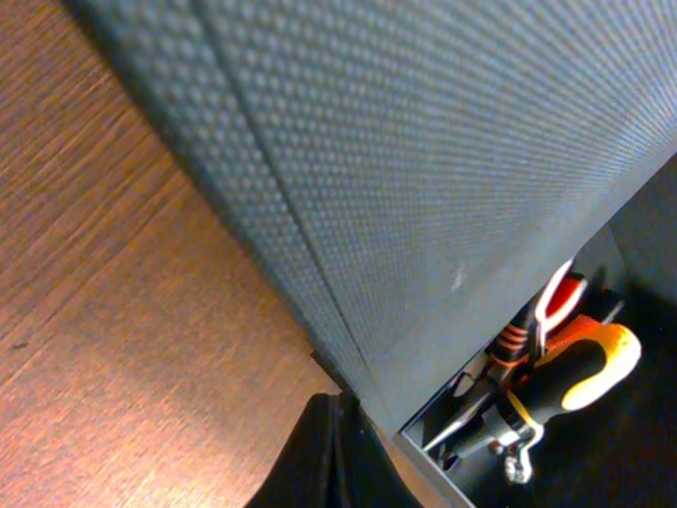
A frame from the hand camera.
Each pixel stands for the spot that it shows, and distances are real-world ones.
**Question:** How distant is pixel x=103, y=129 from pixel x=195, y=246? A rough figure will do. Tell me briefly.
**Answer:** Roughly 59 millimeters.

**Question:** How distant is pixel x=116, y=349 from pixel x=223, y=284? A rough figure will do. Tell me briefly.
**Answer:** Roughly 52 millimeters.

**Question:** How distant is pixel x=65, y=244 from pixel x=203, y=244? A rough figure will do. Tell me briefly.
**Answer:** Roughly 54 millimeters.

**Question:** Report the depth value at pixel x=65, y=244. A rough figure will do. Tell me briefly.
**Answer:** Looks like 181 millimeters.

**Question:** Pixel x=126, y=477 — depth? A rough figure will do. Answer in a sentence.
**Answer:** It's 198 millimeters away.

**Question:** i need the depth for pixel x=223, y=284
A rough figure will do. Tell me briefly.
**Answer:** 208 millimeters or so.

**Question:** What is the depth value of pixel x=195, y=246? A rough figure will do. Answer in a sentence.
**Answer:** The depth is 202 millimeters.

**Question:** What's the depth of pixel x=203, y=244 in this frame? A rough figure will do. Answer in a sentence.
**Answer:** I'd estimate 203 millimeters.

